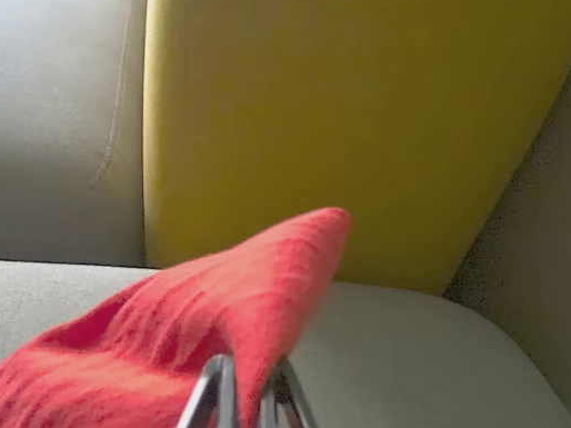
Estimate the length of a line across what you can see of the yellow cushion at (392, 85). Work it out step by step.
Real size ≈ 30.7 cm
Endpoints: (146, 85), (559, 85)
Size in the image = 559 - 146 = 413 px
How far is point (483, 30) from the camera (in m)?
0.363
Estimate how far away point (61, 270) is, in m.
0.374
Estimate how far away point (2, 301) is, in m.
0.345
